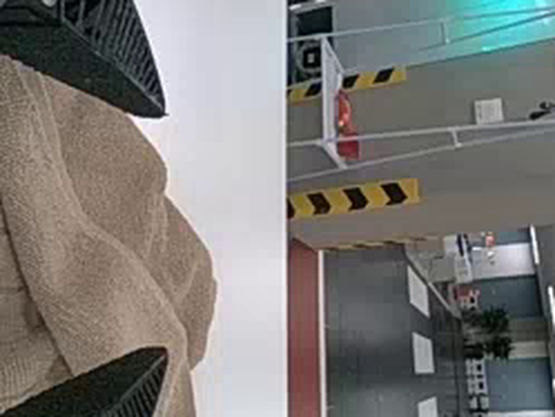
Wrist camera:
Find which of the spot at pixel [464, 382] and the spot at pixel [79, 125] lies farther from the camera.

The spot at pixel [464, 382]

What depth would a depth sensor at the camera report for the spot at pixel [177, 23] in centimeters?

51.1 cm

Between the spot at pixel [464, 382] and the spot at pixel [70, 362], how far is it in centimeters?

1286.6 cm

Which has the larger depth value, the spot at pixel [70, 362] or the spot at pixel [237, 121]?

The spot at pixel [237, 121]

